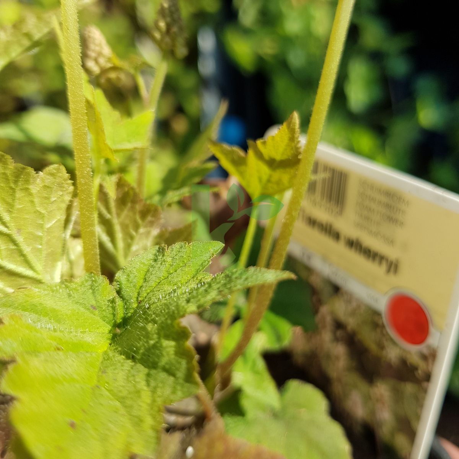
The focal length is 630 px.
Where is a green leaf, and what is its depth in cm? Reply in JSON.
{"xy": [179, 300], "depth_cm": 10.0}
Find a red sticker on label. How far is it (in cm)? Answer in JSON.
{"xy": [407, 319], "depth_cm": 14.7}
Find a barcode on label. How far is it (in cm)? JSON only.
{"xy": [328, 187], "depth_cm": 15.7}
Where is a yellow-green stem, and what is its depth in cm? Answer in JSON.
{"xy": [240, 265], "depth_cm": 13.7}
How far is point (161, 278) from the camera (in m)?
0.105
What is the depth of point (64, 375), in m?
0.099
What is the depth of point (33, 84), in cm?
21.8
